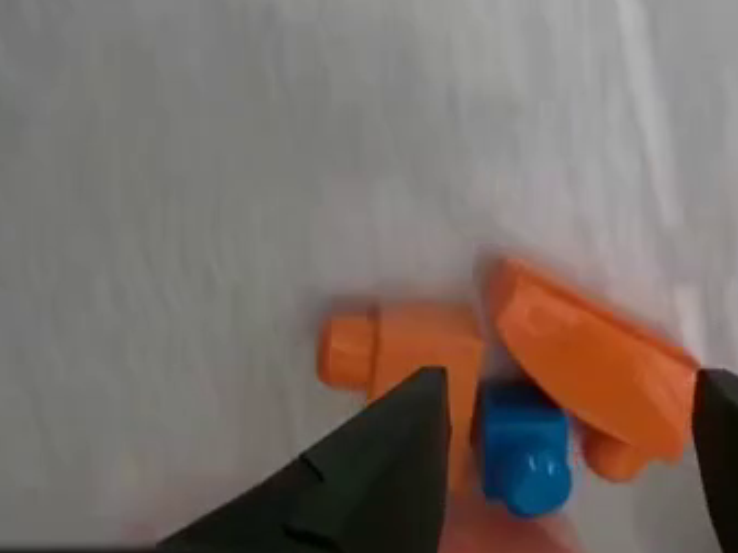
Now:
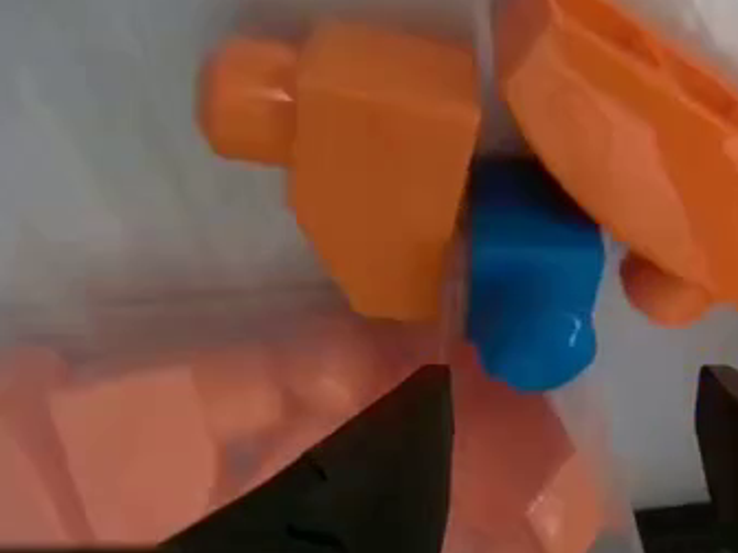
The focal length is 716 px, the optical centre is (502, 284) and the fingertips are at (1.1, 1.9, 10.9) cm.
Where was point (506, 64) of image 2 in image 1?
[495, 314]
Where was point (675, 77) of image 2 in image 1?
[594, 314]
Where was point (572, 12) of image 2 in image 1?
[530, 281]
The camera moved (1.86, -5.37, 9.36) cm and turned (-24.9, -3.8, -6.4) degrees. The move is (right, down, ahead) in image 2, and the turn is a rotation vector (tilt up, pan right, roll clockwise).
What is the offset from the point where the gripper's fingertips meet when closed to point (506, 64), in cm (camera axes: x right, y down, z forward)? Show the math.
Same point in image 1: (495, 314)
Lens distortion: small
Corrected for the turn = (495, 314) rotated by (24.9, 3.8, 6.4) degrees = (560, -10)
Disparity in y = -10 - 64 = -74 px
Pixels from centre = -10 - 284 = -294 px
Depth = (focal length · move down - pixels from centre · move ahead) / disparity = (716 · (-5.37) - (-294) · 9.36) / (-74) = (-3844.92 - (-2751.84)) / (-74) = -1093.08 / (-74) = 14.8 cm
Right of the camera = (x - centre x) · depth / focal length = (506 - 502) · 14.8 / 716 = 0.1 cm
Down from the camera = (y - centre y) · depth / focal length = (64 - 284) · 14.8 / 716 = -4.5 cm
From the fingertips = (right, down, depth) - fingertips = (0.1, -4.5, 14.8) - (1.1, 1.9, 10.9) = (-1.0, -6.4, 3.9) cm
Between the fingers? no
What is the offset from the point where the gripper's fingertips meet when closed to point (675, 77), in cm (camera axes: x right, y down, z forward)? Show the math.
Same point in image 1: (594, 314)
Lens distortion: small
Corrected for the turn = (594, 314) rotated by (24.9, 3.8, 6.4) degrees = (667, 1)
Disparity in y = 1 - 77 = -76 px
Pixels from centre = 1 - 284 = -283 px
Depth = (focal length · move down - pixels from centre · move ahead) / disparity = (716 · (-5.37) - (-283) · 9.36) / (-76) = (-3844.92 - (-2648.88)) / (-76) = -1196.04 / (-76) = 15.7 cm
Right of the camera = (x - centre x) · depth / focal length = (675 - 502) · 15.7 / 716 = 3.8 cm
Down from the camera = (y - centre y) · depth / focal length = (77 - 284) · 15.7 / 716 = -4.5 cm
From the fingertips = (right, down, depth) - fingertips = (3.8, -4.5, 15.7) - (1.1, 1.9, 10.9) = (2.7, -6.4, 4.8) cm
Between the fingers? no
